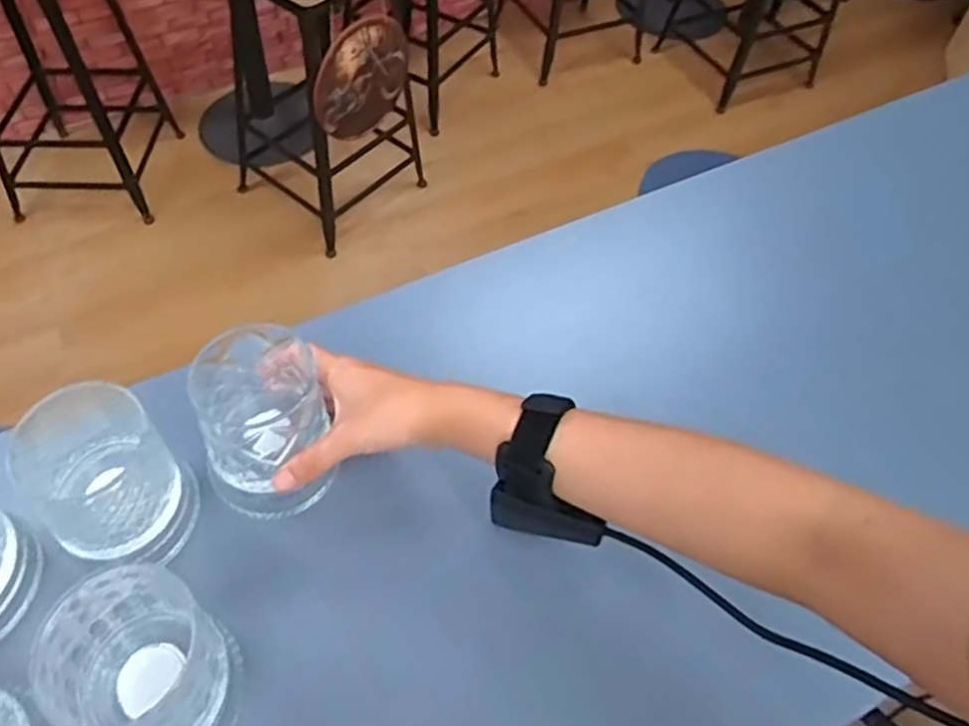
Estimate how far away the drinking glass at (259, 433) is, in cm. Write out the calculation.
Opposite edges: (259, 325), (259, 518)
Physical span ≈ 12.5 cm
Span in the image = 518 − 325 = 193 px
Focal length ≈ 740 px
Distance from the camera = focal length × physical span ÷ span in the image = 740 × 12.5 ÷ 193 = 47.9 cm
